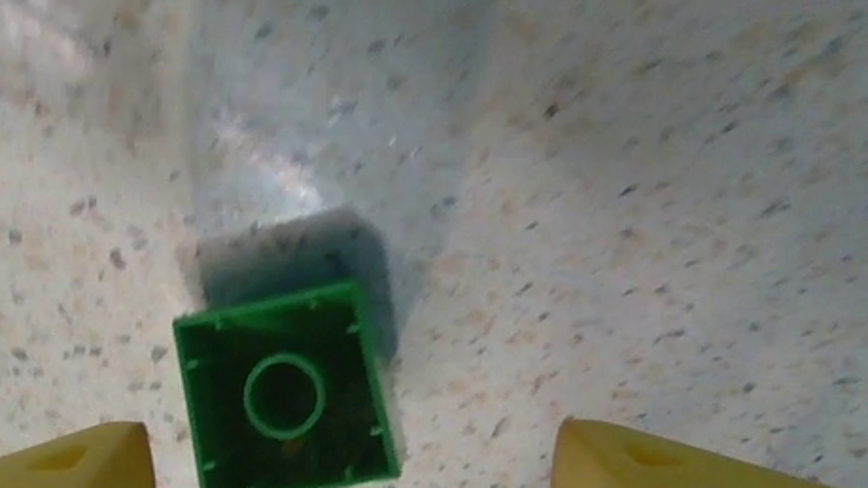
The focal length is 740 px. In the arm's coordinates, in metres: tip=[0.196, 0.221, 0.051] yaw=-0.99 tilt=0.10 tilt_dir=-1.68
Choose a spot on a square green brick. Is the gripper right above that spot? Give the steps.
Square green brick: at (282, 384)
Going straight down, the gripper lands at: (336, 301)
Offset right in the image ≈ -0.009 m
Offset up in the image ≈ -0.014 m
Image right, in the arm's axes = (cos(yaw), sin(yaw)) = (cos(-0.99), sin(-0.99)) = (0.549, -0.836)
Image up, in the arm's axes = (-sin(yaw), cos(yaw)) = (0.836, 0.549)
Move = offset right * image right + offset up * image up = -0.009 * (0.549, -0.836) + (-0.014) * (0.836, 0.549) = (-0.017, 0.000) m
New position = tip + move = (0.196, 0.221) + (-0.017, 0.000) = (0.179, 0.221) m
Length of the move = sqrt((-0.017)^2 + 0.000^2) = 0.017 m
Lined up (within 0.02 m)? 0.017 < 0.02, so yes
